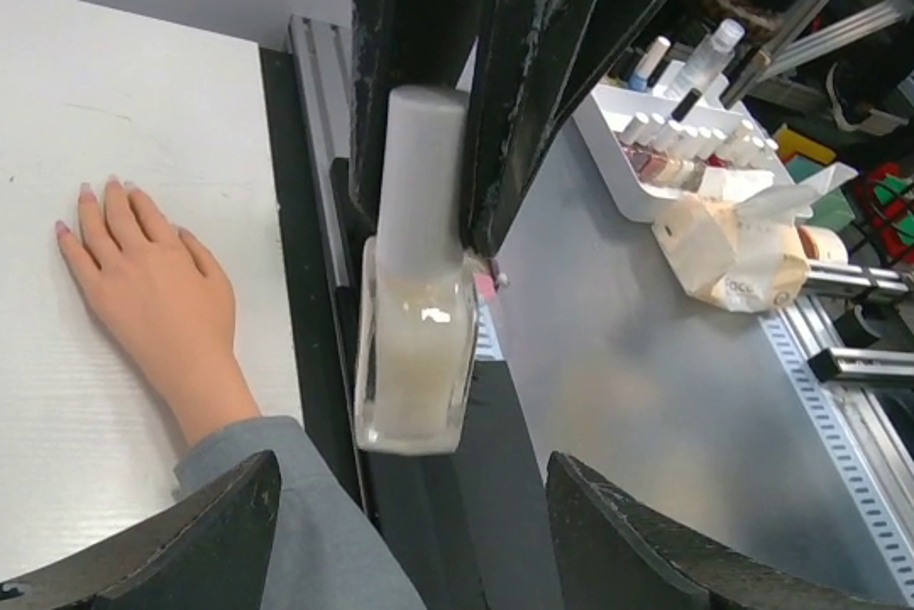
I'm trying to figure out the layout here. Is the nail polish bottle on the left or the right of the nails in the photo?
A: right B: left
A
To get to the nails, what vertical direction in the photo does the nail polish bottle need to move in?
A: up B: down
A
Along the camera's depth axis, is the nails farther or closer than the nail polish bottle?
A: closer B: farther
B
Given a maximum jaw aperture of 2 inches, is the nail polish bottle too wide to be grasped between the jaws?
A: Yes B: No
B
